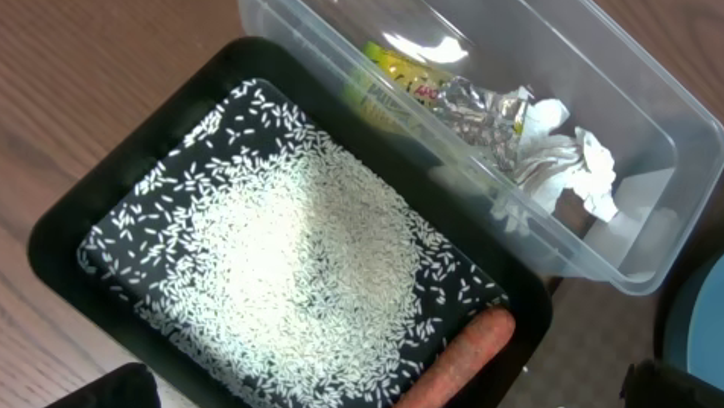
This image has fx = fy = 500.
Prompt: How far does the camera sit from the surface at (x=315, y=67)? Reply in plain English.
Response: 30.4 cm or so.

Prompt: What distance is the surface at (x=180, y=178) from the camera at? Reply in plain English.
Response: Close to 32.1 cm.

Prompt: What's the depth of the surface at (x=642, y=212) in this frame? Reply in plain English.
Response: Roughly 32.7 cm.

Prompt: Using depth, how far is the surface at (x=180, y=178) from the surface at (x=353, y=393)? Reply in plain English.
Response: I get 17.7 cm.

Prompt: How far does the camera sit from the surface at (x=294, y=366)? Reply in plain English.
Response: It's about 31.5 cm away.

